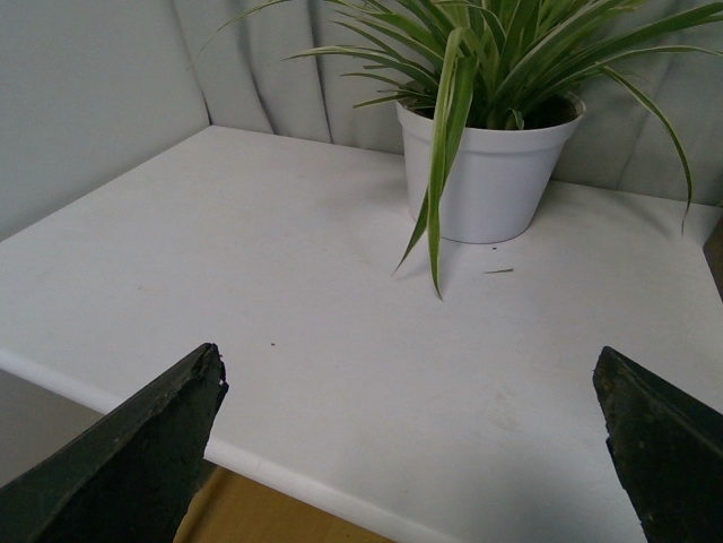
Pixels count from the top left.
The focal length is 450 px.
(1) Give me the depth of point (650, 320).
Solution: 390 millimeters or so.
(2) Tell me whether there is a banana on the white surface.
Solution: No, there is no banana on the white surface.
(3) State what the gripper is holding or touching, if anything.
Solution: Nothing
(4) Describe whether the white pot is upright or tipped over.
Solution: The white pot is upright.
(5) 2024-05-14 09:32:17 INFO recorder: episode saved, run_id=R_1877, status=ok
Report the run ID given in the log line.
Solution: The run ID is R_1877.
